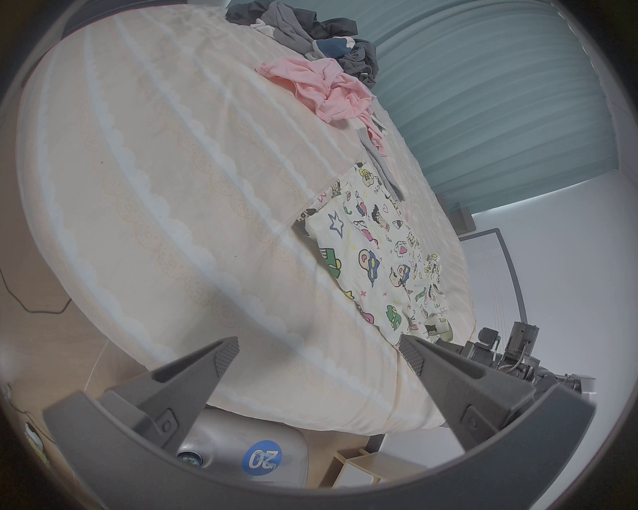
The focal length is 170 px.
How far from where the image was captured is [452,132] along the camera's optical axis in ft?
3.138

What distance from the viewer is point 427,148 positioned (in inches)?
45.16

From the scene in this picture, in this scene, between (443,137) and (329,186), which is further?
(443,137)

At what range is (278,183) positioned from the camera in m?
0.190

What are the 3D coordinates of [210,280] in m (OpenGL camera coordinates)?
(-0.085, -0.020, -0.122)

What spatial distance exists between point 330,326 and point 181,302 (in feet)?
0.501

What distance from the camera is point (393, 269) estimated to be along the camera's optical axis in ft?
1.040

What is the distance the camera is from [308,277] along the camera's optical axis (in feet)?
0.615

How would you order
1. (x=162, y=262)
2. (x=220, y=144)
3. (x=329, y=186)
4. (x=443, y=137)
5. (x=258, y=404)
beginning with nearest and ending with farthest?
1. (x=162, y=262)
2. (x=258, y=404)
3. (x=220, y=144)
4. (x=329, y=186)
5. (x=443, y=137)

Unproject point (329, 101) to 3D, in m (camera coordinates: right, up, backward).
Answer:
(0.022, 0.301, -0.268)

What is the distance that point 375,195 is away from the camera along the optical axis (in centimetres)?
35.1

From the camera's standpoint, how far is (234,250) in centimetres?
14.0

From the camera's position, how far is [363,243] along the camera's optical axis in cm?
21.9

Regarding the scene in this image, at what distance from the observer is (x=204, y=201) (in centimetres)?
12.9

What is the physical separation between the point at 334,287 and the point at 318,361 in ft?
0.292

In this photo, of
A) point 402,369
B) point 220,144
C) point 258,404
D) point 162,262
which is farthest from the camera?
point 402,369

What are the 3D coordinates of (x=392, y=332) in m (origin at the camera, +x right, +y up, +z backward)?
(0.125, -0.130, -0.263)

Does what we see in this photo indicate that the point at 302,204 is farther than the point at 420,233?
No

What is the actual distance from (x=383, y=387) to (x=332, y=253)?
0.252 m

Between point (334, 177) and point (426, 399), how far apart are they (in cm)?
64.9

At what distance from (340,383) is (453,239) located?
1.097 metres

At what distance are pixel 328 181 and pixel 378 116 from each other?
74.7cm

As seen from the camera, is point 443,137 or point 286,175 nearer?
point 286,175
